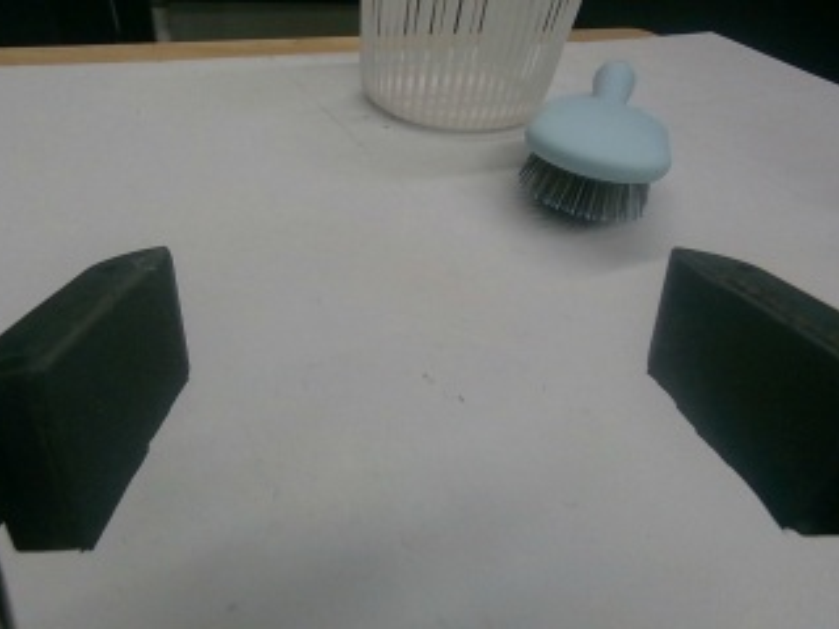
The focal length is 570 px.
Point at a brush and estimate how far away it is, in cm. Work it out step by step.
Position in the image: (596, 140)
Endpoints: (536, 199), (652, 118)
Apparent size = √((652 - 536)² + (199 - 118)²) = 141 px
Real size ≈ 7.3 cm
Distance from the camera = focal length × real size / apparent size = 570 × 7.3 / 141 = 29.5 cm
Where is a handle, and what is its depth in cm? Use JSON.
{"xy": [612, 87], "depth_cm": 32.4}
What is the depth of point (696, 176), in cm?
36.3
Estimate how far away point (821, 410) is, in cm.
6.7
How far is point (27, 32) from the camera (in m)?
1.387
